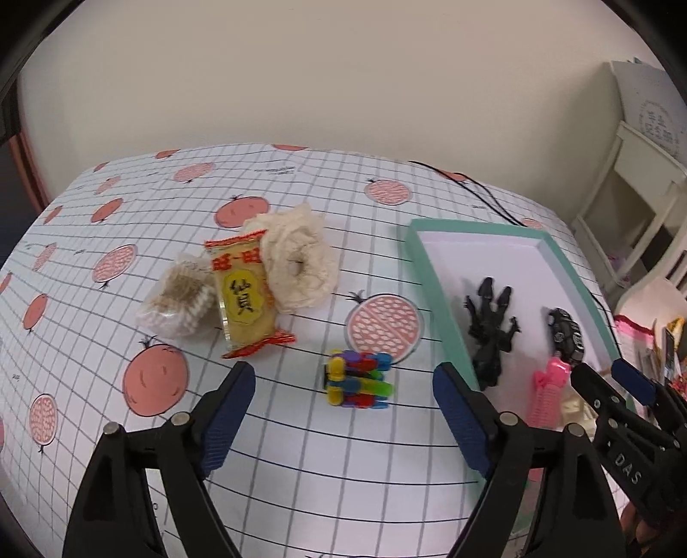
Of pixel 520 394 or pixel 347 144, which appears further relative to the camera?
pixel 347 144

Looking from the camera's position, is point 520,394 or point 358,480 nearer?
point 358,480

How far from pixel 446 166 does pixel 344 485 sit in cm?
52.5

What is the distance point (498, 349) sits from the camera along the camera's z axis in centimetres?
17.6

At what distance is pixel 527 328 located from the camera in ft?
0.71

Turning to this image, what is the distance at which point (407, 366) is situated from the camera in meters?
0.19

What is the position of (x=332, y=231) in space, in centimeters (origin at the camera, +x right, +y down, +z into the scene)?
(-1.1, -6.9, 28.0)

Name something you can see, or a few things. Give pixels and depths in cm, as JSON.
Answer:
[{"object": "multicolour block toy", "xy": [359, 380], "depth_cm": 15.0}, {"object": "counter", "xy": [280, 451], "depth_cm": 14.9}]

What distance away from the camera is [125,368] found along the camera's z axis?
0.16 metres

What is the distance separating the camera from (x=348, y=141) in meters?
0.44

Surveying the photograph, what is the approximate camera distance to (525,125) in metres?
0.33

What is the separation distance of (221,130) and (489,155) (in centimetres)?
54.9

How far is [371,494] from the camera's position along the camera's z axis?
0.14 meters

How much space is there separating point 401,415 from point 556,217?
0.51m

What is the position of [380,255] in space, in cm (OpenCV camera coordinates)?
(3.8, -4.0, 26.3)

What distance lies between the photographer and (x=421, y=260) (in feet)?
0.77

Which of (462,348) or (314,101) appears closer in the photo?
(462,348)

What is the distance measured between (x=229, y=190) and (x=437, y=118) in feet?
1.23
